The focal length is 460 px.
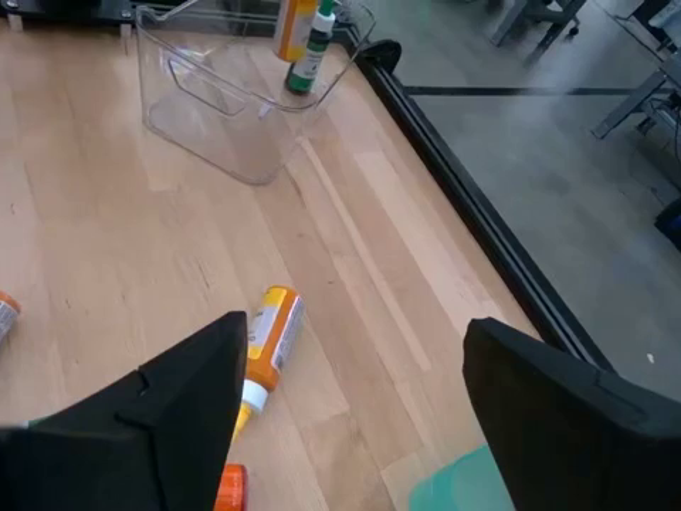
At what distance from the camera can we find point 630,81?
3.649 m

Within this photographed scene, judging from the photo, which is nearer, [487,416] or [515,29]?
[487,416]

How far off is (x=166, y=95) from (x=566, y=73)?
3.566 m

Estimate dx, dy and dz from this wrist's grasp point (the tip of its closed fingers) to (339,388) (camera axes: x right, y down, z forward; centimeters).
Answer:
(-0.6, 8.9, 26.1)

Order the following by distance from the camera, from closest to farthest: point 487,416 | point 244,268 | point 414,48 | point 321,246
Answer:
point 487,416 → point 244,268 → point 321,246 → point 414,48

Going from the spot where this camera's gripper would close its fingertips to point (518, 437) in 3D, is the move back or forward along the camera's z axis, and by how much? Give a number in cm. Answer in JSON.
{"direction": "back", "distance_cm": 2.6}

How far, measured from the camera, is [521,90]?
289.2cm

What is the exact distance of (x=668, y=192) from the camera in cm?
279.2

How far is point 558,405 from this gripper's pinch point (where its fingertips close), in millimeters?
47

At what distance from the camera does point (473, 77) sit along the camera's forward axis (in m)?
2.746

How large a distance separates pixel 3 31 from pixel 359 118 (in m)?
0.399

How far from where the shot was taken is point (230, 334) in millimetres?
90

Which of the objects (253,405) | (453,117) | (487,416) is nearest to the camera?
(487,416)

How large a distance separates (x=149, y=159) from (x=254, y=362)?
231mm

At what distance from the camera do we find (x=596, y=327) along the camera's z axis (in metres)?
1.875

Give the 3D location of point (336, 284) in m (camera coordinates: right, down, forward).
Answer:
(-0.004, 0.027, 0.428)

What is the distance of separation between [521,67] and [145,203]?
127.84 inches

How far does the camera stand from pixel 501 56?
3063 mm

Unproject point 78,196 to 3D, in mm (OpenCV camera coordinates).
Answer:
(-221, -50, 376)

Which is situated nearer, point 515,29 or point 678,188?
point 678,188

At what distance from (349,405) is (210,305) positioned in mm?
136

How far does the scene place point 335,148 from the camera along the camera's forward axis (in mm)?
541

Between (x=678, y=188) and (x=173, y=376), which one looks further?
(x=678, y=188)

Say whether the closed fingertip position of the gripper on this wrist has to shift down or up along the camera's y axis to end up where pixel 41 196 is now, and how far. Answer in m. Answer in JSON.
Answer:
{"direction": "up", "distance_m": 0.066}

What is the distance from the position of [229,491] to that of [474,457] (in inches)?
7.89

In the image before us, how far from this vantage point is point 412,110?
622mm

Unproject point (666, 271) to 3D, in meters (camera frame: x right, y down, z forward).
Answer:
(1.564, 0.079, 2.294)
